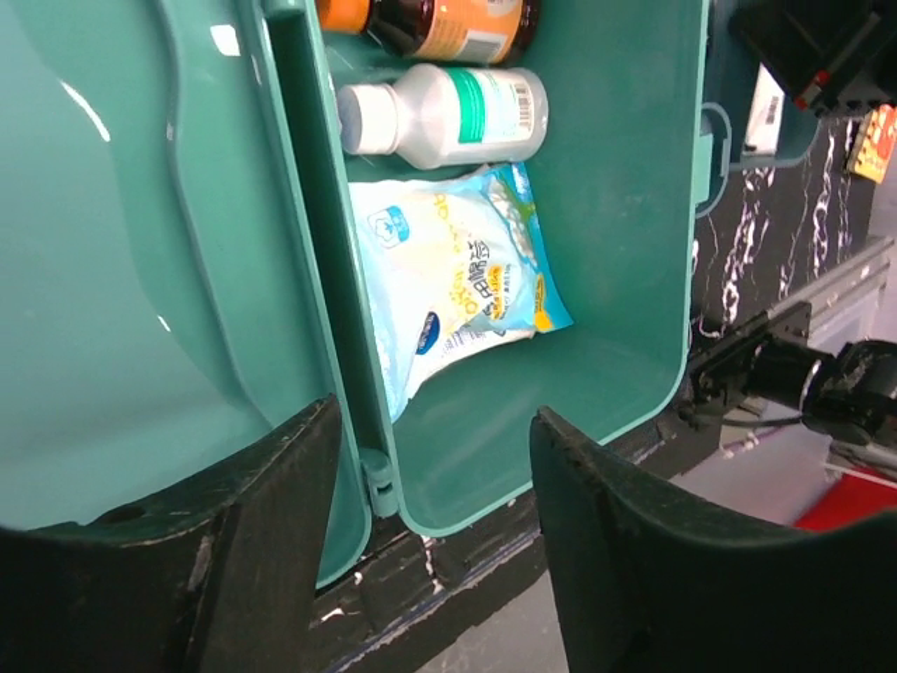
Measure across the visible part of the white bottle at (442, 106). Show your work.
Real size ~ 4.0 cm
Endpoints: (442, 69), (442, 164)
Size in the image = 164 - 69 = 95 px
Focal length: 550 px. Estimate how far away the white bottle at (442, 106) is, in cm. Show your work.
Depth = focal length * real size / size in the image = 550 * 4.0 / 95 = 23.2 cm
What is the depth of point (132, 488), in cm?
17.5
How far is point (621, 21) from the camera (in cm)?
22.4
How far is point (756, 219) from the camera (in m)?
0.489
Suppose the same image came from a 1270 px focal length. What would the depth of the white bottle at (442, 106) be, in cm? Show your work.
Depth = focal length * real size / size in the image = 1270 * 4.0 / 95 = 53.5 cm
